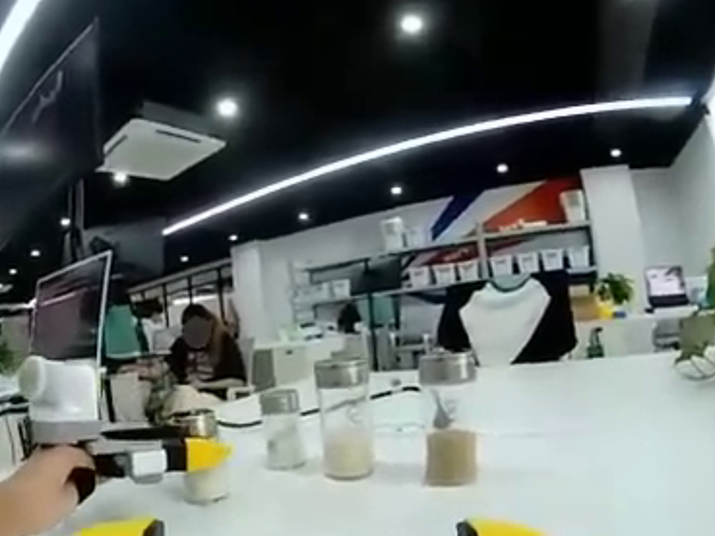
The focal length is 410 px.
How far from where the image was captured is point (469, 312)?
1279mm

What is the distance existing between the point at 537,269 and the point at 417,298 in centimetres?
167.3

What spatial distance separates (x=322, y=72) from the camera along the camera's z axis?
3125mm

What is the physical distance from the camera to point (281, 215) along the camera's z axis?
19.002ft

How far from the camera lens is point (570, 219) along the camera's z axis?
175.64 inches

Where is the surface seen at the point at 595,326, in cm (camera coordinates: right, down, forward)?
(156.9, 30.5, 234.2)

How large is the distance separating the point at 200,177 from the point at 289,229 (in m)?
1.70

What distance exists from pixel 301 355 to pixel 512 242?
9.835ft

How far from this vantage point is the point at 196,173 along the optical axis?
14.494ft

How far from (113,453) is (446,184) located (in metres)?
5.62

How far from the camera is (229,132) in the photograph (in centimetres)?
375.6

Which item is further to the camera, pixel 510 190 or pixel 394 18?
pixel 510 190

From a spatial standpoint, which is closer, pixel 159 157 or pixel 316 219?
pixel 159 157

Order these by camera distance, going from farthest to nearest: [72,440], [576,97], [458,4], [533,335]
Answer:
[576,97]
[458,4]
[533,335]
[72,440]

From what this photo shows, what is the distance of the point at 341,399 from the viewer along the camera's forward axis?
383mm

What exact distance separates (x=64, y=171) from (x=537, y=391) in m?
0.99

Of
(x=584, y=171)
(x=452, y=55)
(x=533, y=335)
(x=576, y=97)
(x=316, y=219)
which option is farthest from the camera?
(x=316, y=219)

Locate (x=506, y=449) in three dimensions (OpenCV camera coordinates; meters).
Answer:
(0.174, 0.197, 0.408)

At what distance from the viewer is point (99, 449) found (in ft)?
0.84

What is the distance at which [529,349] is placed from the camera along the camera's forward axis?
3.468 feet

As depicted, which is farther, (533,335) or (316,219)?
(316,219)

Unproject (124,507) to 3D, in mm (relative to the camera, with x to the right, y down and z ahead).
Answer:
(-228, 231, 304)

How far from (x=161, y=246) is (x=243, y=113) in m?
2.00
